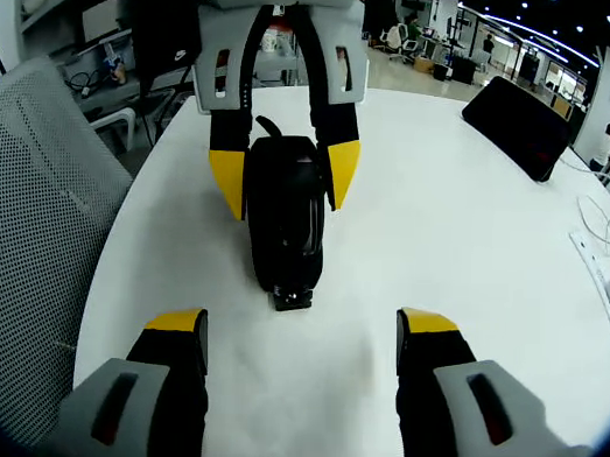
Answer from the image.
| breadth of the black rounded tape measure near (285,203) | 4.3 centimeters. |
